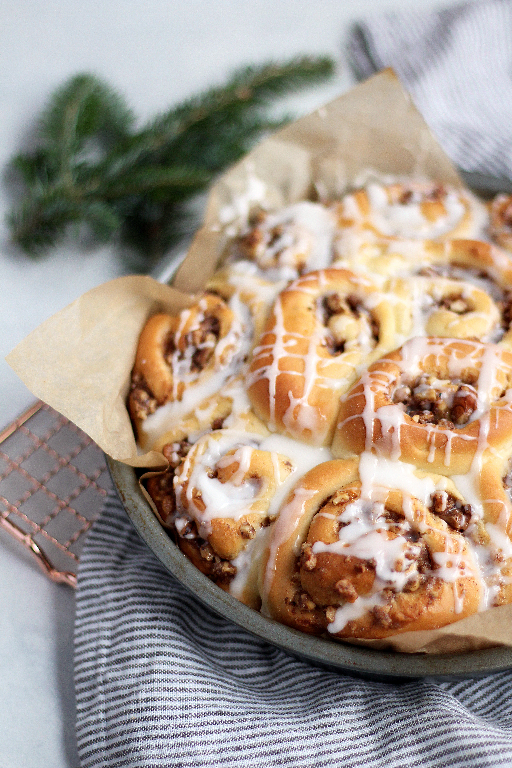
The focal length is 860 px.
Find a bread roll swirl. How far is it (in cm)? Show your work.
Pixel: (367, 558)
Endpoints: (267, 548), (479, 570)
Span in pixels = √((479 − 267)² + (570 − 548)²) = 213 px
True span ≈ 7.4 cm
Distance from the camera = focal length × true span ÷ span in pixels = 860 × 7.4 ÷ 213 = 29.9 cm
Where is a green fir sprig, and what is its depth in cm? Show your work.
Pixel: (143, 157)
Endpoints: (8, 215), (332, 72)
Span in pixels = √((332 − 8)² + (215 − 72)²) = 354 px
True span ≈ 18.6 cm
Distance from the camera = focal length × true span ÷ span in pixels = 860 × 18.6 ÷ 354 = 45.2 cm
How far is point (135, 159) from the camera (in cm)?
45.1
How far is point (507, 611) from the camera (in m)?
0.288
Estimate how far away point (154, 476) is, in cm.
34.6
